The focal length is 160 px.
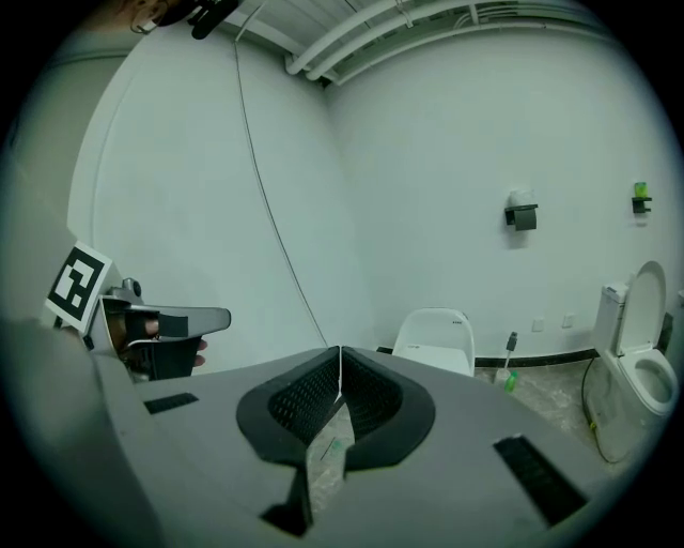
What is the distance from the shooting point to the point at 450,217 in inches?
35.37

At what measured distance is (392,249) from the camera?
1187mm

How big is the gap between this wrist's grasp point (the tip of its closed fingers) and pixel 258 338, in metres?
0.656

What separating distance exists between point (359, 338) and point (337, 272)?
0.561 m

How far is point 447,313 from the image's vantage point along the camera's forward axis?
30.45 inches

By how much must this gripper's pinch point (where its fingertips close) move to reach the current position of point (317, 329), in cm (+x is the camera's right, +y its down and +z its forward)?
(-12.9, 28.0, 76.7)

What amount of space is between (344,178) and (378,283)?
3.019ft

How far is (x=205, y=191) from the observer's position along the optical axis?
1.592 ft

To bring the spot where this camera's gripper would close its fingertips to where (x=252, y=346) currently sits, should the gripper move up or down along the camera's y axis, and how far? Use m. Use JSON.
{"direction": "down", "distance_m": 0.264}

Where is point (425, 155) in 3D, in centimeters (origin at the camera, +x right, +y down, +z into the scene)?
(55.2, -75.2, 87.0)

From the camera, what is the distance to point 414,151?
2.967ft

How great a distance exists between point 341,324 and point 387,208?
0.889m

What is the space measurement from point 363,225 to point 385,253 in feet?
0.927

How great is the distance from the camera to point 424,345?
2.632 ft

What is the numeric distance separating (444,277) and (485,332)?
0.519 metres

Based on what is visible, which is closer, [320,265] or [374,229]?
[320,265]

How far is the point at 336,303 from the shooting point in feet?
3.344

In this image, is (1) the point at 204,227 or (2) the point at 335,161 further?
(2) the point at 335,161

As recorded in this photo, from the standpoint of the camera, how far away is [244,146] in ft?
1.968

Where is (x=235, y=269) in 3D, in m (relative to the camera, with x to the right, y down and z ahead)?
(-0.420, -0.002, 0.573)

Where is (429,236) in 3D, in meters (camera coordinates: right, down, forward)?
(0.588, -0.228, 1.008)

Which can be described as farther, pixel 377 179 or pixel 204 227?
pixel 377 179

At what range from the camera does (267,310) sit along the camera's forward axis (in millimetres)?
662

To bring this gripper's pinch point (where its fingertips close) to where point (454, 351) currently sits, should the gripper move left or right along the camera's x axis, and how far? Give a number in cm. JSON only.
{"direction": "right", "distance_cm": 58.2}

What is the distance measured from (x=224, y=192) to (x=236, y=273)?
34.3cm
